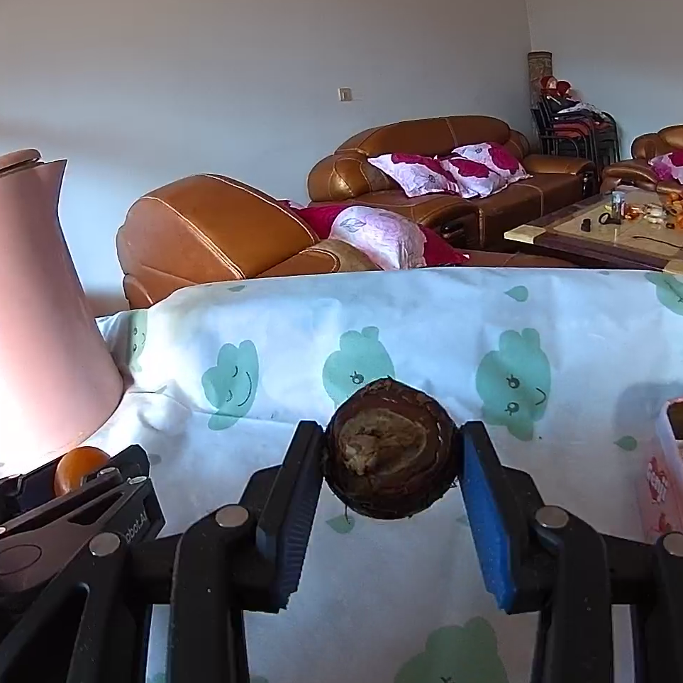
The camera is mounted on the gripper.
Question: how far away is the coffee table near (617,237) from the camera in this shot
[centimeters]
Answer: Looks like 145.0 cm.

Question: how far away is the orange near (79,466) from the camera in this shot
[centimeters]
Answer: Looks like 16.0 cm.

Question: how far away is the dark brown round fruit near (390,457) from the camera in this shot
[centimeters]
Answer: Looks like 10.4 cm.

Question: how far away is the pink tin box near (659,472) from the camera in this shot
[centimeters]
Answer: Looks like 15.3 cm.

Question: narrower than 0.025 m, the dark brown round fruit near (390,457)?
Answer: no

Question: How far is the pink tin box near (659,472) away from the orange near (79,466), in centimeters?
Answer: roughly 26.3 cm

